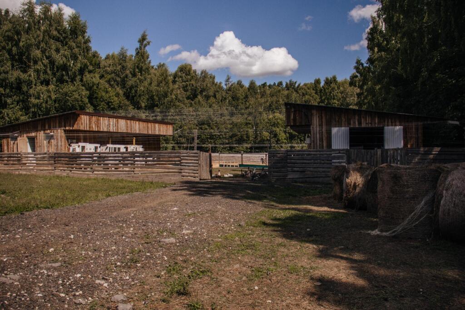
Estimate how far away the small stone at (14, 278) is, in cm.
409.4
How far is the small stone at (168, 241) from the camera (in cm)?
591.0
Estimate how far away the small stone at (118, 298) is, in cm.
374.6
